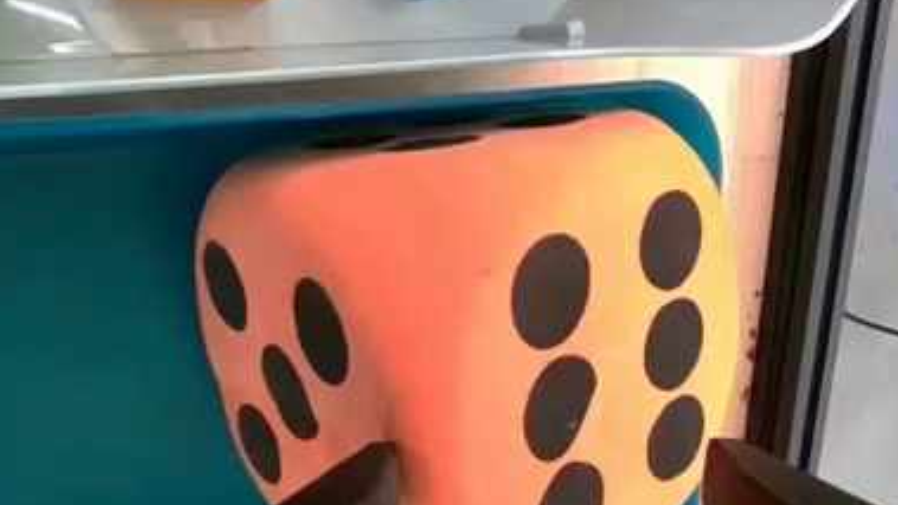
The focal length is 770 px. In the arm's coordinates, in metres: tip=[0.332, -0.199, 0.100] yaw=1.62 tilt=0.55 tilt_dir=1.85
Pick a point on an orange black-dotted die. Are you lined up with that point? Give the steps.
Orange black-dotted die: at (472, 359)
Where the gripper would land: (548, 468)
Error right in the image ~ -0.013 m
Error up in the image ~ 0.018 m
Image right, in the arm's axes = (cos(yaw), sin(yaw)) = (cos(1.62), sin(1.62)) = (-0.049, 0.999)
Image up, in the arm's axes = (-sin(yaw), cos(yaw)) = (-0.999, -0.049)
Move = error right * image right + error up * image up = -0.013 * (-0.049, 0.999) + 0.018 * (-0.999, -0.049) = (-0.017, -0.014) m
Goal = tip + move = (0.332, -0.199) + (-0.017, -0.014) = (0.315, -0.213) m
Length of the move = sqrt((-0.017)**2 + (-0.014)**2) = 0.022 m
Lined up (within 0.02 m)? 0.022 >= 0.02, so no
